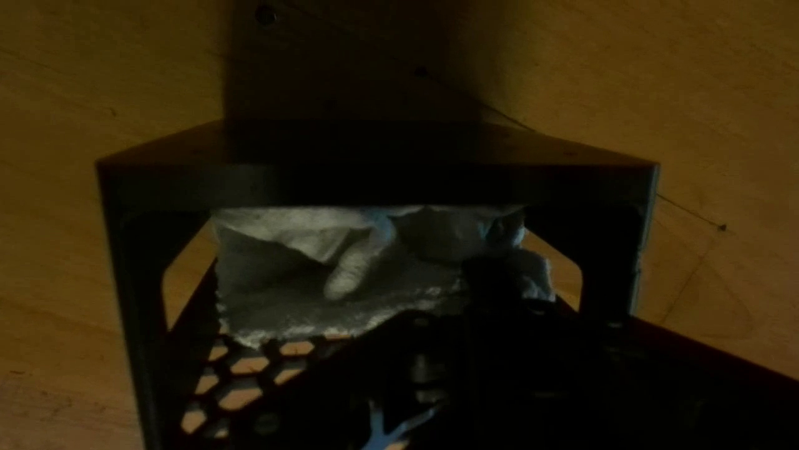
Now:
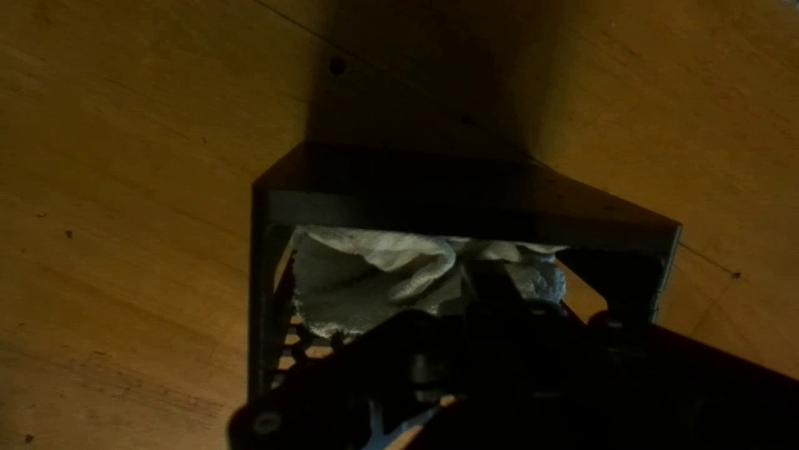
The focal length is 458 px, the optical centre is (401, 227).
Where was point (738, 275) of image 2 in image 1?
[724, 227]
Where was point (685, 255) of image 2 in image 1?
[667, 209]
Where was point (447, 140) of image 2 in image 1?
[399, 96]
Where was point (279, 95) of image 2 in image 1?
[198, 53]
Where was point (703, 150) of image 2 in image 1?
[682, 93]
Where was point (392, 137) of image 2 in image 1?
[337, 97]
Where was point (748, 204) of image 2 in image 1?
[731, 149]
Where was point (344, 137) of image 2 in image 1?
[280, 99]
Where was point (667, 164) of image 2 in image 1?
[644, 110]
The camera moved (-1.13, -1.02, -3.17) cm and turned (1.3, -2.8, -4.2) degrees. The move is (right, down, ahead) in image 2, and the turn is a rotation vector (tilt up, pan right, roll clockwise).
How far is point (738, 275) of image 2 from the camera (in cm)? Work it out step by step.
Same point in image 1: (724, 227)
Lens distortion: small
With the camera's turn undone = (724, 227) rotated by (-1.3, 2.8, 4.2) degrees = (758, 263)
Parallax in x = 758 - 738 = 20 px
Pixels from centre = 758 - 401 = 357 px
Depth = (focal length * move right - pixels from centre * move ahead) / parallax = (458 * (-1.13) - 357 * (-3.17)) / 20 = (-517.54 - (-1131.69)) / 20 = 614.15 / 20 = 30.7 cm
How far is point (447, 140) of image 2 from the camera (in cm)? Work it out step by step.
Same point in image 1: (399, 96)
Lens distortion: small
With the camera's turn undone = (399, 96) rotated by (-1.3, 2.8, 4.2) degrees = (431, 108)
Parallax in y = 108 - 140 = -32 px
Pixels from centre = 108 - 227 = -119 px
Depth = (focal length * move down - pixels from centre * move ahead) / parallax = (458 * (-1.02) - (-119) * (-3.17)) / (-32) = (-467.16 - 377.23) / (-32) = -844.39 / (-32) = 26.4 cm
